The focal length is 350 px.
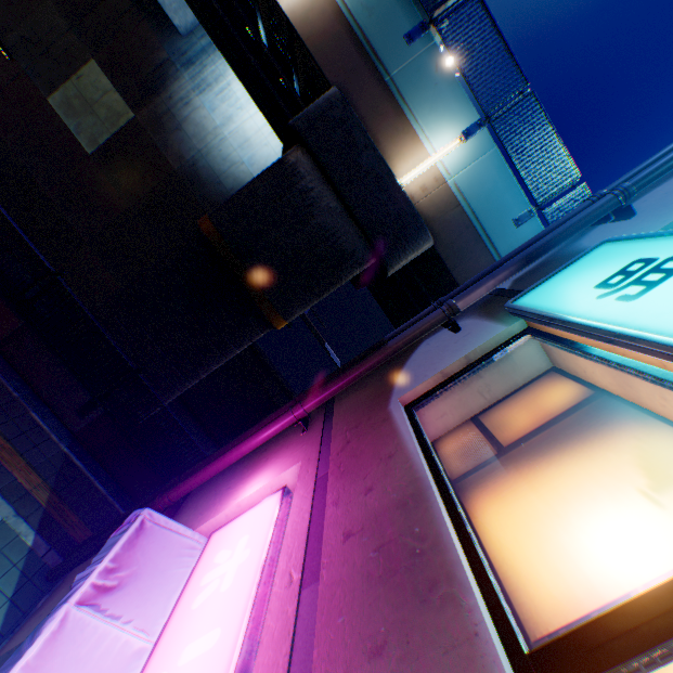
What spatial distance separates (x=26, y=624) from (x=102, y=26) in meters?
22.4

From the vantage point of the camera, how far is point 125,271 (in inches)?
717

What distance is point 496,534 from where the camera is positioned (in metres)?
2.50

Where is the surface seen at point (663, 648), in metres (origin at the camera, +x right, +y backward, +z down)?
(1.12, -1.18, 1.07)

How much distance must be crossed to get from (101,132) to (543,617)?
22.7m

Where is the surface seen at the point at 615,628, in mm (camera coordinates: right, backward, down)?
(1041, -1288, 1089)

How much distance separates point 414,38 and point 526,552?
10265 millimetres

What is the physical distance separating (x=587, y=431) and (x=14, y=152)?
2502cm

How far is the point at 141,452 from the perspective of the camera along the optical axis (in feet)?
25.4

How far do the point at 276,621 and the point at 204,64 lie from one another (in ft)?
69.1

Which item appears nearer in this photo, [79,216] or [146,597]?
[146,597]

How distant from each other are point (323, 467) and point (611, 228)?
4.65 metres

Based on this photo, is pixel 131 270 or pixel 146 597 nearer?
pixel 146 597

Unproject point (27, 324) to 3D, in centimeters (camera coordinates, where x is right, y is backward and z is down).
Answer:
(-654, -743, -25)

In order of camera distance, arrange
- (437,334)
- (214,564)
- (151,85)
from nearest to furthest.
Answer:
(214,564) < (437,334) < (151,85)

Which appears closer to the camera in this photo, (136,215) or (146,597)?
(146,597)

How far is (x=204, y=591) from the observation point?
3.19m

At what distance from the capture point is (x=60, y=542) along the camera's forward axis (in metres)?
6.44

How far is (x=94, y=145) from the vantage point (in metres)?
17.1

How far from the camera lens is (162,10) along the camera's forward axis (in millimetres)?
15875

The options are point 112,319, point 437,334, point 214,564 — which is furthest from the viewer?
point 112,319

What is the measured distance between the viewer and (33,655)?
2.73 m

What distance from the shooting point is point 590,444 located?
2.65 metres
